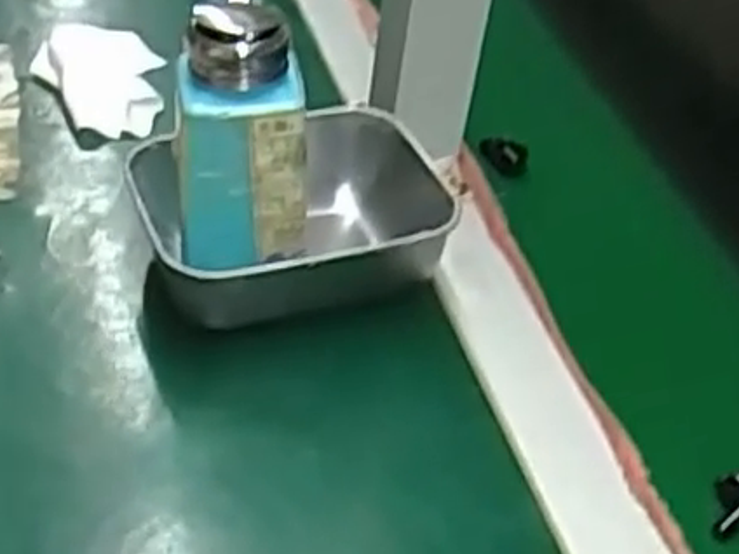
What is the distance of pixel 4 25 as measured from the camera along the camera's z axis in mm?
702

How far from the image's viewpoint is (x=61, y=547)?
39.6 cm

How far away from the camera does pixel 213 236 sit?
0.474m

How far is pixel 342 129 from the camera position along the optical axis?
1.817 ft

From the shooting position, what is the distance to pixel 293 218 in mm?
479

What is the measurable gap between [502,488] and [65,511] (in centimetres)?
16.7

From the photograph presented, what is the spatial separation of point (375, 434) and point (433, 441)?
0.023m

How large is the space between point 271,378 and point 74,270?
0.118 m

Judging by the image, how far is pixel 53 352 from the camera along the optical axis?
47.5 centimetres

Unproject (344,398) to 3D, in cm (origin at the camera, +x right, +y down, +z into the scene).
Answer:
(-1.1, 5.0, 46.7)

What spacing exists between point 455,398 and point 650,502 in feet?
0.280

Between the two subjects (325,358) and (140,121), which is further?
(140,121)

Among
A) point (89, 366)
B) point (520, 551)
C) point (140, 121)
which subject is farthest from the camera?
point (140, 121)

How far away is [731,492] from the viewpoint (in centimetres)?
44.6

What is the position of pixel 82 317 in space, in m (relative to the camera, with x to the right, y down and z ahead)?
(-0.128, 0.018, 0.496)

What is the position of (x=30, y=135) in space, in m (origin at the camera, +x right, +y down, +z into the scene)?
(-0.182, -0.076, 0.598)

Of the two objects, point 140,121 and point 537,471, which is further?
point 140,121

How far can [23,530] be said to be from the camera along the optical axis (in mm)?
401

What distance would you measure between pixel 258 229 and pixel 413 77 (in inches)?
5.61

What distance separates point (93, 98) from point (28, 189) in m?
0.081

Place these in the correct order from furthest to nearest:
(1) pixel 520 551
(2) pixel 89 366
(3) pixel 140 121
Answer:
(3) pixel 140 121 > (2) pixel 89 366 > (1) pixel 520 551

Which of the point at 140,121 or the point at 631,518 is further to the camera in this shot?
the point at 140,121

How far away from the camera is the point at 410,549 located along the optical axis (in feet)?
1.359
